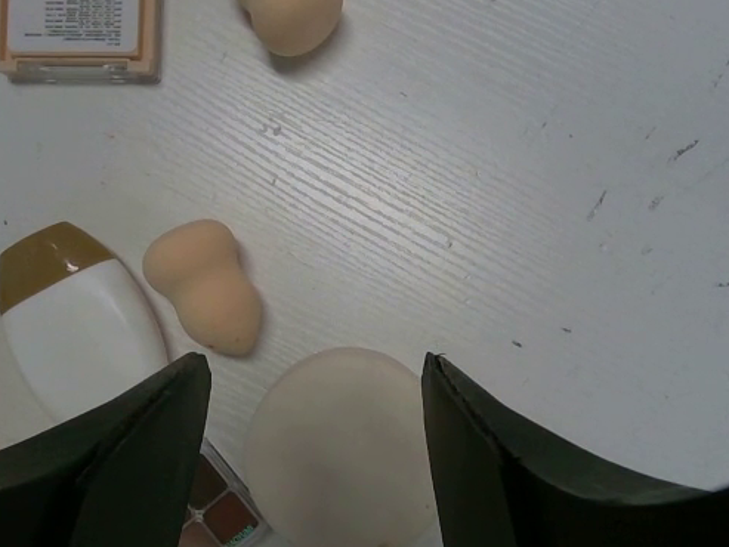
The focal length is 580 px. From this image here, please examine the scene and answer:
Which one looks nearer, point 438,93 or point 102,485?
point 102,485

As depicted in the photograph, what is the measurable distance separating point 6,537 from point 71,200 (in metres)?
0.228

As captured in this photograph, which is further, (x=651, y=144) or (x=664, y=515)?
(x=651, y=144)

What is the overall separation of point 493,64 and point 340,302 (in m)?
0.123

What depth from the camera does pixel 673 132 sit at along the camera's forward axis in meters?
0.257

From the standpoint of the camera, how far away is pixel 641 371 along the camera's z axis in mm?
250

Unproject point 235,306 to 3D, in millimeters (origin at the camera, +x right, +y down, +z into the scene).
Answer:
(-51, 13, 225)

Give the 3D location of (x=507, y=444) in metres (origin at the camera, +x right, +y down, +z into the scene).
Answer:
(0.022, 0.027, 0.090)

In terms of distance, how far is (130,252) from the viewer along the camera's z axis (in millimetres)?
255

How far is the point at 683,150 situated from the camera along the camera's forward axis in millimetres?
256

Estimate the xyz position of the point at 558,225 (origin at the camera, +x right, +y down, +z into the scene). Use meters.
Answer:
(0.083, -0.021, 0.254)

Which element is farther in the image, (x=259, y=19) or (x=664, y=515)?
(x=259, y=19)

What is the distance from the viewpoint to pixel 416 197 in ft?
0.838

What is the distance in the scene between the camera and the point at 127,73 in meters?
0.252

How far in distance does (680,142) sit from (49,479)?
0.269 m

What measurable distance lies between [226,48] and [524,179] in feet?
0.470

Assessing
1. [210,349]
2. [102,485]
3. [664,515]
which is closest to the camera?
[664,515]

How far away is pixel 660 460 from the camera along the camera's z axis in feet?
0.814

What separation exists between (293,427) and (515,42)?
0.628ft

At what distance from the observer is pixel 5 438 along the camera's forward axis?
250 mm

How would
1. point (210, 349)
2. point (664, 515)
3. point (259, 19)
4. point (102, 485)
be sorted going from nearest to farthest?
point (664, 515) → point (102, 485) → point (259, 19) → point (210, 349)

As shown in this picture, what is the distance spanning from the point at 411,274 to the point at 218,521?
0.136m

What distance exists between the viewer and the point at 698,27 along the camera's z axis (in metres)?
0.259
